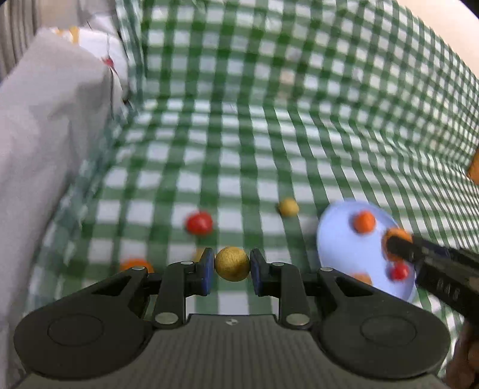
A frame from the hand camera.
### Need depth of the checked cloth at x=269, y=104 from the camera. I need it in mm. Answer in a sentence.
In camera coordinates, the checked cloth at x=269, y=104 has a depth of 493 mm.

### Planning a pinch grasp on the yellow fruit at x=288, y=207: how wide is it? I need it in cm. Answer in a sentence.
A gripper closing on the yellow fruit at x=288, y=207 needs an opening of about 3.0 cm.

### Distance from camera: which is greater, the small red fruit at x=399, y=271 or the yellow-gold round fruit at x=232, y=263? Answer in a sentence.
As for the small red fruit at x=399, y=271 and the yellow-gold round fruit at x=232, y=263, the farther away is the small red fruit.

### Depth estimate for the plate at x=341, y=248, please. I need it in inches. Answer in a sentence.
In camera coordinates, the plate at x=341, y=248 has a depth of 11.6 in.

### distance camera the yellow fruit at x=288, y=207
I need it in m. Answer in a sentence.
Measured from the camera, the yellow fruit at x=288, y=207 is 0.317 m away.

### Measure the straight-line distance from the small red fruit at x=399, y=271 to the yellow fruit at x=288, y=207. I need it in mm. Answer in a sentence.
As the crow flies, the small red fruit at x=399, y=271 to the yellow fruit at x=288, y=207 is 209 mm.

